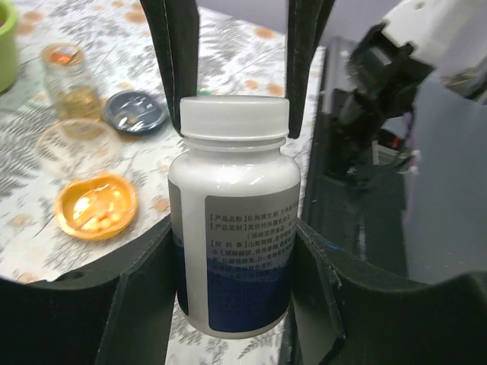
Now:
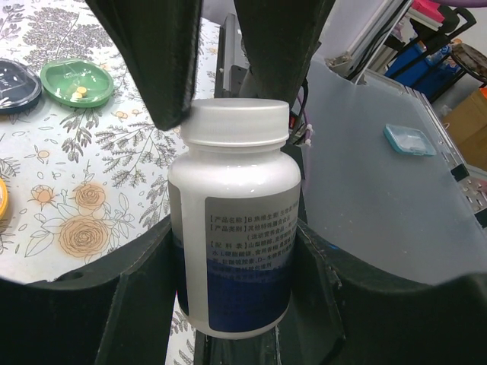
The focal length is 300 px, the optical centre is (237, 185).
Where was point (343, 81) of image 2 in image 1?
[462, 101]
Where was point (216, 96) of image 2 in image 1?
[316, 119]
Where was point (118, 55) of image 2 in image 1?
[228, 81]
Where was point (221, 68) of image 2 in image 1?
[322, 91]
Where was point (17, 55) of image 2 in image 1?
[150, 86]
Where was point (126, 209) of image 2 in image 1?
hidden
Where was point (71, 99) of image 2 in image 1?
hidden
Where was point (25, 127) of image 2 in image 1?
[153, 145]
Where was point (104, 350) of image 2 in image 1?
on the gripper
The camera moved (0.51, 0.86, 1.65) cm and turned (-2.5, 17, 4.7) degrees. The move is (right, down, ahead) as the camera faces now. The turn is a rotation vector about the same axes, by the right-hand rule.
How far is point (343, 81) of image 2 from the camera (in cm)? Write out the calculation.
Same point in image 1: (462, 101)
Lens distortion: small
Without the rotation = (462, 101) rotated by (2.5, -17, -4.7) degrees = (341, 88)
Shift in y = 88 - 81 = 7 px, too small to triangulate
Depth ≈ 65.8 cm
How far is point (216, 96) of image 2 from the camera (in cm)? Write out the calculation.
Same point in image 1: (316, 119)
Lens distortion: small
Without the rotation = (316, 119) rotated by (2.5, -17, -4.7) degrees = (220, 105)
Shift in y = 105 - 96 = 9 px, too small to triangulate
Depth ≈ 44.8 cm
